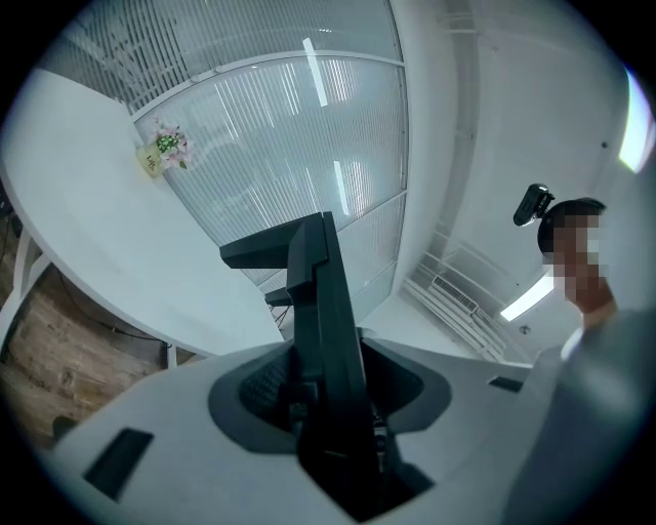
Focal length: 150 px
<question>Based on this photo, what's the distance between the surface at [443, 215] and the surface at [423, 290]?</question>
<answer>Approx. 1.307 meters.</answer>
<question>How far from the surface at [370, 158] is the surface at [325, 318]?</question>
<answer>Approx. 1.158 meters.</answer>
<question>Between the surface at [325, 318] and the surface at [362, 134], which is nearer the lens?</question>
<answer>The surface at [325, 318].</answer>
